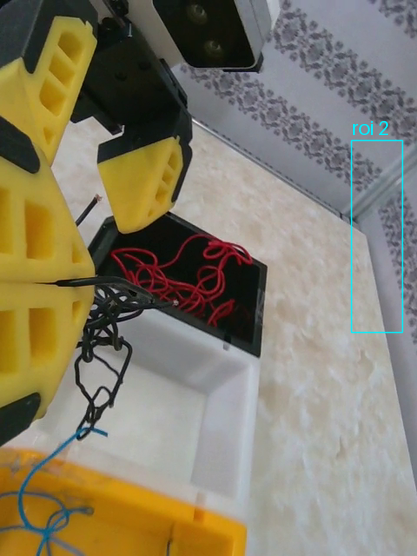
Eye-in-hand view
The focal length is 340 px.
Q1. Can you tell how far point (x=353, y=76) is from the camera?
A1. 0.656 m.

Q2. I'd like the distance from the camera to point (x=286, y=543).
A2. 0.294 m.

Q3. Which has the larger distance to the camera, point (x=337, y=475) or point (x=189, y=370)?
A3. Point (x=337, y=475).

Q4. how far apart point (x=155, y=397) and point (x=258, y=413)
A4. 0.116 m.

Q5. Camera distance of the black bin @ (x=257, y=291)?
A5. 0.348 m.

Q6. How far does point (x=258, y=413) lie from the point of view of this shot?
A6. 0.357 m.

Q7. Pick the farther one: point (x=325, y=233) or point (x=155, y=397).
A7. Point (x=325, y=233).

